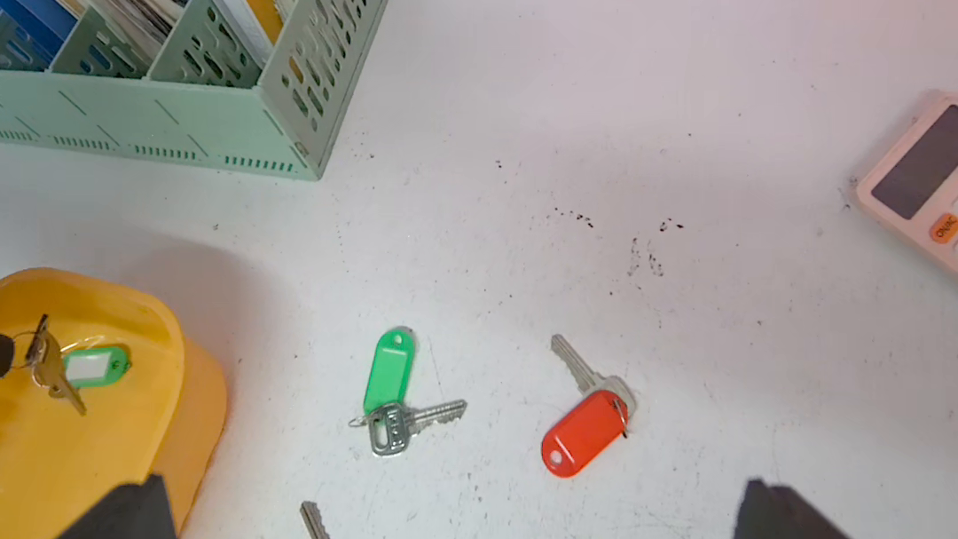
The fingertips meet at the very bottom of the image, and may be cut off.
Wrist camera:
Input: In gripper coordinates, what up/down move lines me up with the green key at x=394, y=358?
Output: Down: 14.6 cm
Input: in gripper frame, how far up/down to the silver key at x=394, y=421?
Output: Down: 16.3 cm
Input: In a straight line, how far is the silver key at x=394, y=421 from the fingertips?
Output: 23.9 cm
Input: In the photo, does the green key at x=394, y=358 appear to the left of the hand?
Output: Yep
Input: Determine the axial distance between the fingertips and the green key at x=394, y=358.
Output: 19.8 cm
